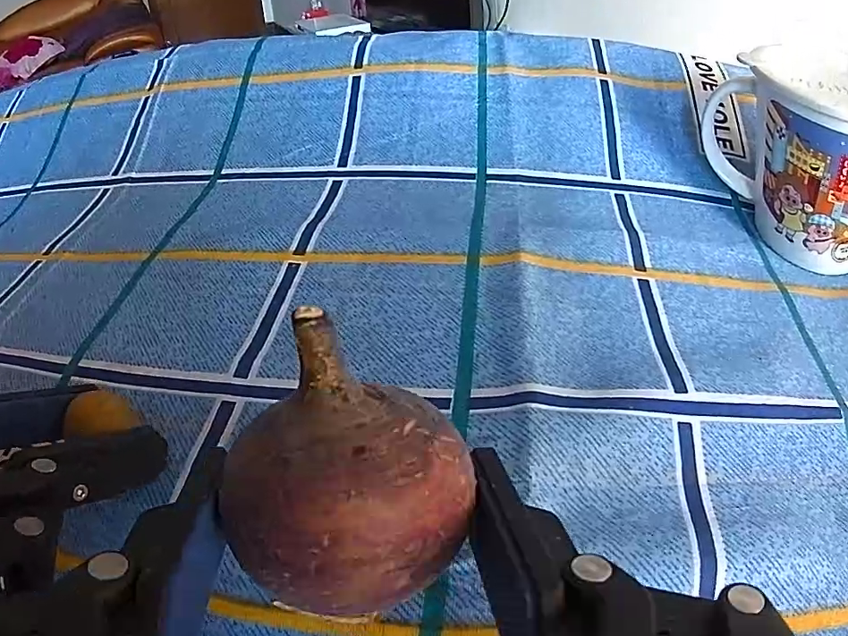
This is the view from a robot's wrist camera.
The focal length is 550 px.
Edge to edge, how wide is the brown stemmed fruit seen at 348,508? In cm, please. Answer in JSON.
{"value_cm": 4.5}
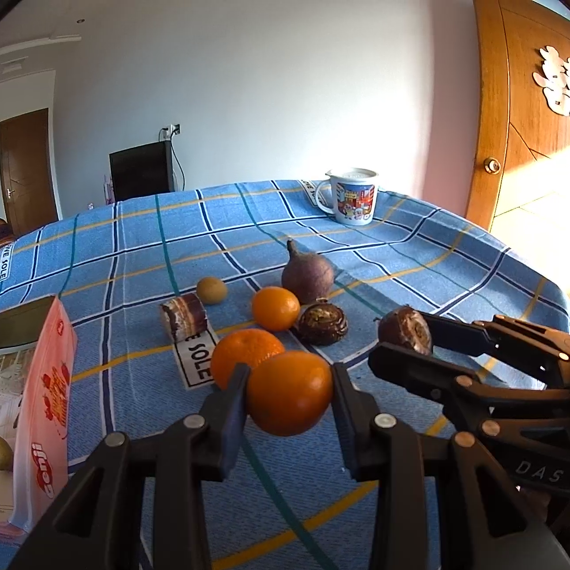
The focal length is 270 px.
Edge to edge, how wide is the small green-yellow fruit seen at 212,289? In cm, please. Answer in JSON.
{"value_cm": 3.0}
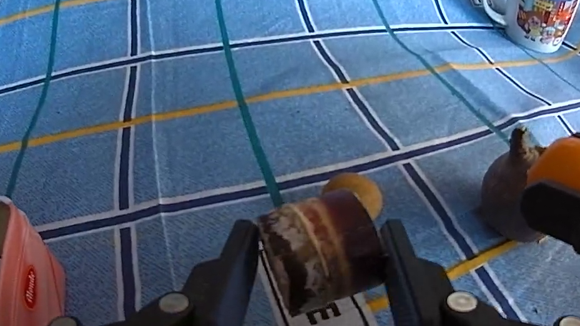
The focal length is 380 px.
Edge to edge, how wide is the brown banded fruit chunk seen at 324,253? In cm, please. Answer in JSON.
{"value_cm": 3.1}
